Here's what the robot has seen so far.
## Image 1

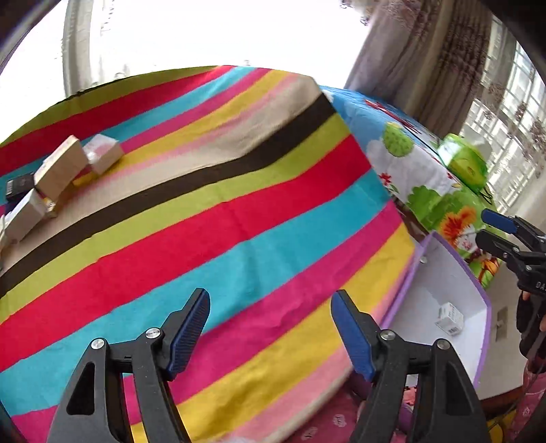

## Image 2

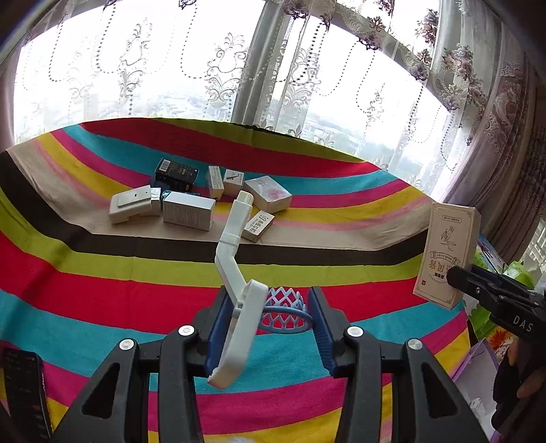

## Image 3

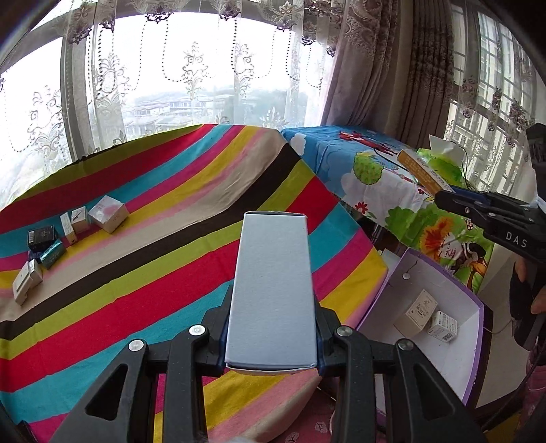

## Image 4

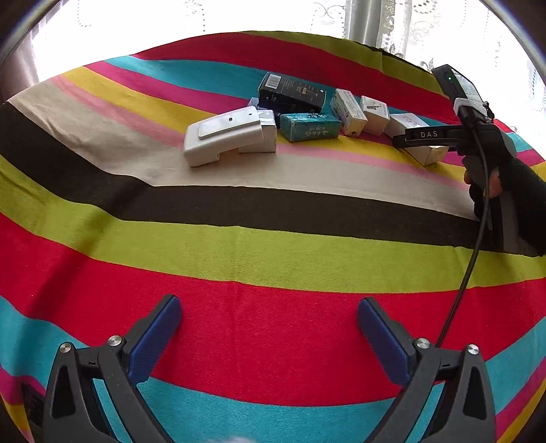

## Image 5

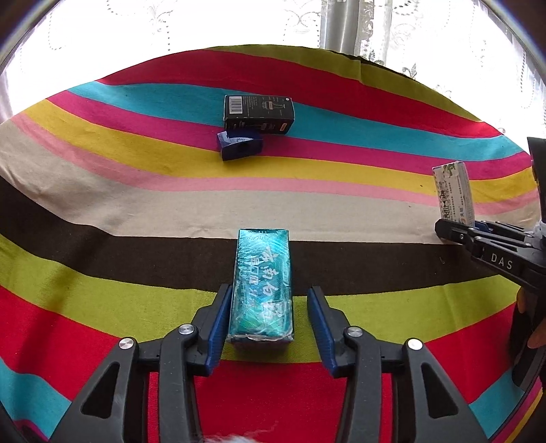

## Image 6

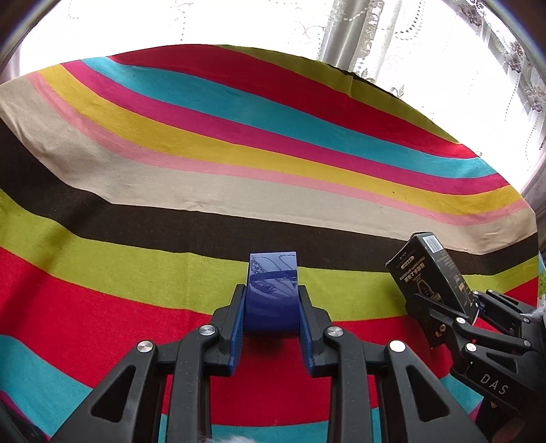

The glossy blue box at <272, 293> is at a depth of 10.5cm.
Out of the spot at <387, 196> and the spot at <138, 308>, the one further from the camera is the spot at <387, 196>.
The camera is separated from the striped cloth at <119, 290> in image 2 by 20.1cm.
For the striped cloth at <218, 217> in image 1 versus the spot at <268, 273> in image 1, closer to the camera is the spot at <268, 273> in image 1.
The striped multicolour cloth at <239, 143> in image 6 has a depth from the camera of 25.4cm.
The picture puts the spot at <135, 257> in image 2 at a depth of 24.8cm.
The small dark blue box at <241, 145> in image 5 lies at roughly 21.9cm from the camera.
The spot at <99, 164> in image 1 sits 25.0cm from the camera.
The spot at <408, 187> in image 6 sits 29.2cm from the camera.
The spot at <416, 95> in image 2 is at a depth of 45.7cm.
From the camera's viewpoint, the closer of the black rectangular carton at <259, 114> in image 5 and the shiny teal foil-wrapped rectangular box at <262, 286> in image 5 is the shiny teal foil-wrapped rectangular box.
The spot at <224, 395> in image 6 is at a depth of 8.7cm.
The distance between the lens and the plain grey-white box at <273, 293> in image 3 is 9.1cm.
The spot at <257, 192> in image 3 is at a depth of 41.6cm.
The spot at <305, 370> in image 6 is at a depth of 10.4cm.
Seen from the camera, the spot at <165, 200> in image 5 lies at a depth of 18.3cm.
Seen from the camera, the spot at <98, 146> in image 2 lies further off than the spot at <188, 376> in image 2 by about 25.3cm.
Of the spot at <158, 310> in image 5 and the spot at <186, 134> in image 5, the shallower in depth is the spot at <158, 310> in image 5.
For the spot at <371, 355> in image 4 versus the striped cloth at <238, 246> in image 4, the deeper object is the striped cloth at <238, 246> in image 4.
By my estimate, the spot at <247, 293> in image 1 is 20.0cm from the camera.
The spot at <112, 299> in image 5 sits 11.6cm from the camera.
